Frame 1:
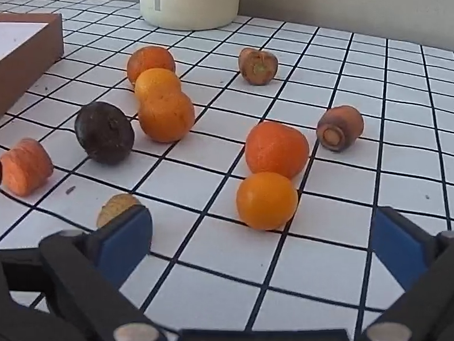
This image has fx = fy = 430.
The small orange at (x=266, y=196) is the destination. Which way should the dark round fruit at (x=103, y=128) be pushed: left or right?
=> Right.
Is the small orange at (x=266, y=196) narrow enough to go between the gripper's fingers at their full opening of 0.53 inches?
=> No.
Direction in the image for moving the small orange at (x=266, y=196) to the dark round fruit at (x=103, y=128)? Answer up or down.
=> Up.
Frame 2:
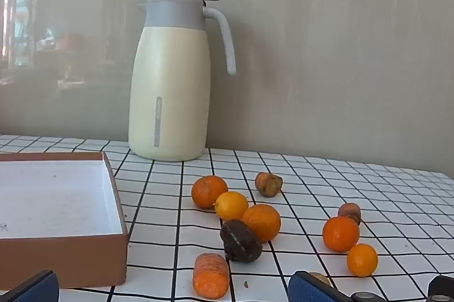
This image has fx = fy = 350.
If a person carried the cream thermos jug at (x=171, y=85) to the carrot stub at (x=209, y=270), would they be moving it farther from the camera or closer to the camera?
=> Closer.
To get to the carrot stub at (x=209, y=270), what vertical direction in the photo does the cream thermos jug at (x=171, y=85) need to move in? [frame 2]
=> Down.
